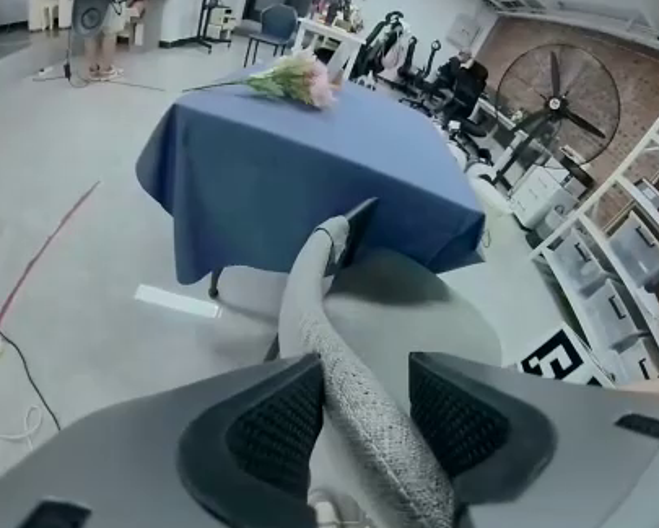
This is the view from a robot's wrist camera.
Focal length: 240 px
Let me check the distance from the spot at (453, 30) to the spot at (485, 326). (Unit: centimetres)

approx 572 cm

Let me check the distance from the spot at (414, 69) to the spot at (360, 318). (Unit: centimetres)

approx 544 cm

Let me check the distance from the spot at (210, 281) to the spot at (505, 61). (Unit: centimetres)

approx 522 cm

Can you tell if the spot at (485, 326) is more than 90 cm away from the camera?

nope

